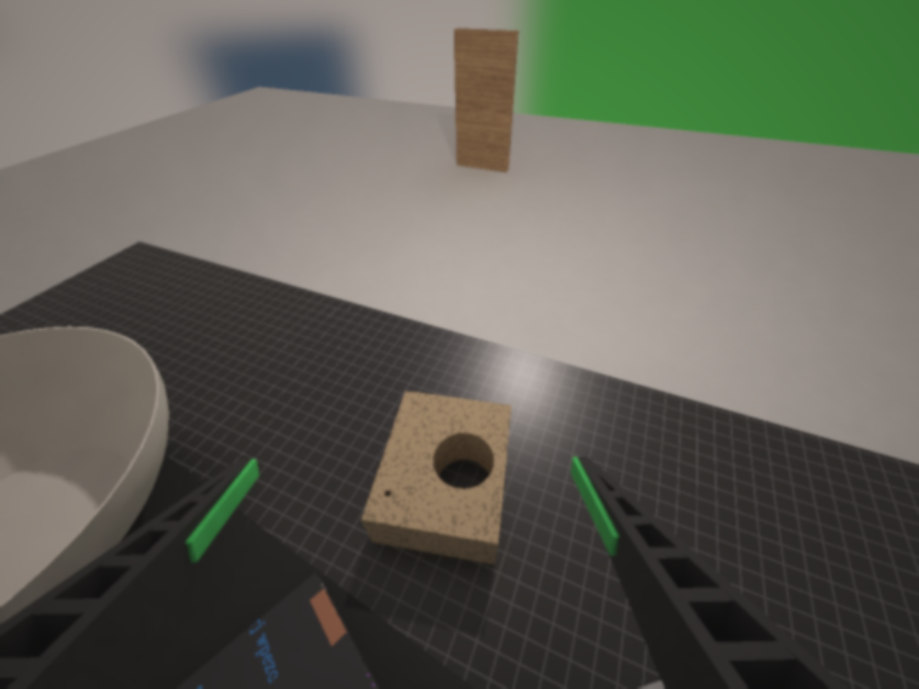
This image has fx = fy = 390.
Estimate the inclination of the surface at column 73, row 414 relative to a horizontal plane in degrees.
45
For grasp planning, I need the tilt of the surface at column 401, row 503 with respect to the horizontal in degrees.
0
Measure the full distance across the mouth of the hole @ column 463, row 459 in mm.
39
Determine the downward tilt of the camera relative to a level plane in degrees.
45
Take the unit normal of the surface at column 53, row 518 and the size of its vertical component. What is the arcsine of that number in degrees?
90
